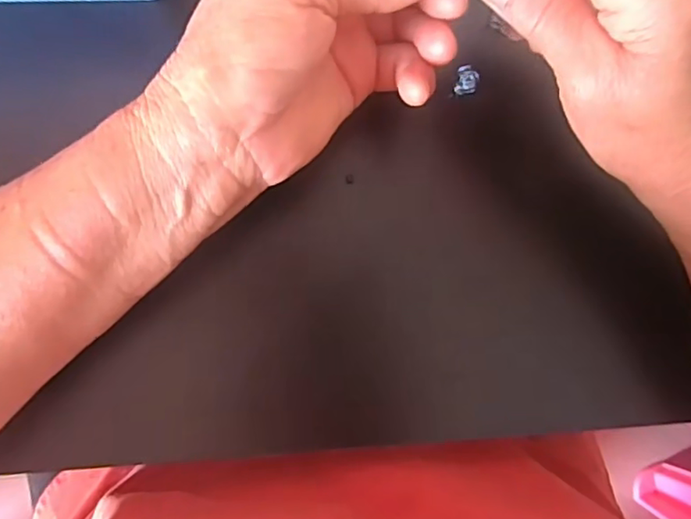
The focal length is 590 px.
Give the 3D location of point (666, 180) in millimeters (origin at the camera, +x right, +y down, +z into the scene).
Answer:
(118, -30, 215)

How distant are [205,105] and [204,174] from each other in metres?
0.025

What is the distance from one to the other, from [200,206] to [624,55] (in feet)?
0.507

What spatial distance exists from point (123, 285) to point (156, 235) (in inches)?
0.98

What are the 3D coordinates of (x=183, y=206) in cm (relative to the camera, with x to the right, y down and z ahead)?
(-5.9, -2.0, 21.2)

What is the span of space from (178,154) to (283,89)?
0.043 metres

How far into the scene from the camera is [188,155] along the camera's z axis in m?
0.203

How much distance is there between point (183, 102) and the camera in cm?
19.8

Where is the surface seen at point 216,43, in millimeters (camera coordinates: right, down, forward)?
(-44, -74, 194)

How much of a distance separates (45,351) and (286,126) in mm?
122

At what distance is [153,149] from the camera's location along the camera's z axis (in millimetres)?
200

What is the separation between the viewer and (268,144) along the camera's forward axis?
213 mm

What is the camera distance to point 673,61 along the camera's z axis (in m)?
0.182

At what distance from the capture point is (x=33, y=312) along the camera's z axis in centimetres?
20.4

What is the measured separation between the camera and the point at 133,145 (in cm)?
20.0

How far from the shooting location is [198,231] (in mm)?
222

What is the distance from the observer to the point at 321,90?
0.749 feet

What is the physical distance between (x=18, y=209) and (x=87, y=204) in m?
0.024
